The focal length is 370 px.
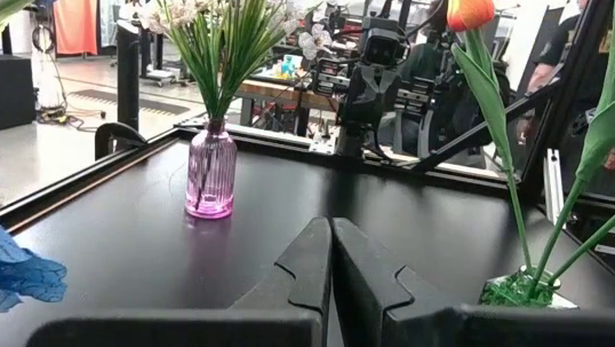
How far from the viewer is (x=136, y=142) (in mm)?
652

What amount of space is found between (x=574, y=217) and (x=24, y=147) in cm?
354.7

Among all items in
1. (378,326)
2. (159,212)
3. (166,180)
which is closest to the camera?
(378,326)

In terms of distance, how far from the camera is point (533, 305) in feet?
0.946

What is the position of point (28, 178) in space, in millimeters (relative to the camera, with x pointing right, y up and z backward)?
(-1884, -31, -2428)

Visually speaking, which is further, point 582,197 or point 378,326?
point 582,197

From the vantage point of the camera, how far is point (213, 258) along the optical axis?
1.294ft

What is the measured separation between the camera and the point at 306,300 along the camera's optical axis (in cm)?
6.1

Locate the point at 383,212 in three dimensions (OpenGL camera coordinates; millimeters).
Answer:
(118, -60, -579)

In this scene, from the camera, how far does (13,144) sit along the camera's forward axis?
2.881 meters

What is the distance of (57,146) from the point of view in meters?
3.024

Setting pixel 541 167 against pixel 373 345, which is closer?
pixel 373 345

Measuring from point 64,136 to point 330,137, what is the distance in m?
3.236

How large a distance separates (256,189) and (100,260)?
265 millimetres

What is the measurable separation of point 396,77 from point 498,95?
0.297 meters

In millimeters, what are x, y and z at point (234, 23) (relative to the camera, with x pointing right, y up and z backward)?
(-78, 160, -392)

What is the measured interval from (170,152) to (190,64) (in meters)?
0.297

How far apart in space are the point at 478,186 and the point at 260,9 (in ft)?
1.864

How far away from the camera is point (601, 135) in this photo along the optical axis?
200mm

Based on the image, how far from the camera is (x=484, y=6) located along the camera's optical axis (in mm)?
254

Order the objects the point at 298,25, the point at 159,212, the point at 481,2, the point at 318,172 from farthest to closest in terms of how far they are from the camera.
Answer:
the point at 318,172 > the point at 159,212 > the point at 298,25 > the point at 481,2

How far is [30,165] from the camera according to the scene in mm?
2611

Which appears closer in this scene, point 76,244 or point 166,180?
point 76,244
